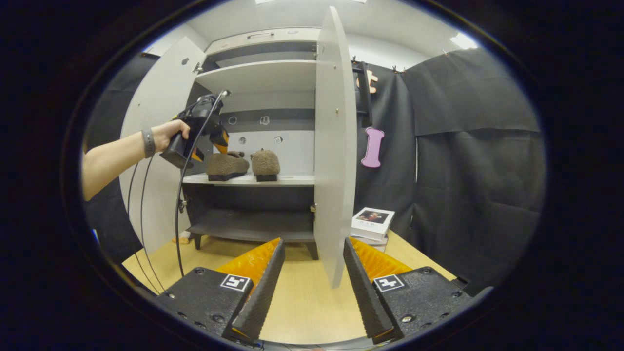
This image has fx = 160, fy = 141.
What depth would a depth sensor at the camera report for the spot at pixel (314,293) in mm? Use a full sentence.
=> The spot at pixel (314,293) is at a depth of 321 mm.
farther from camera: the spot at pixel (418,126) than the spot at pixel (440,225)? Return a boolean.
=> true
Depth to the spot at pixel (404,249), please. Measure in mm. Tell me briefly.
=> The spot at pixel (404,249) sits 532 mm from the camera.
What's the distance from my viewpoint to the spot at pixel (391,261) in mm? Use a full sentence.
=> Looking through the camera, the spot at pixel (391,261) is about 90 mm away.
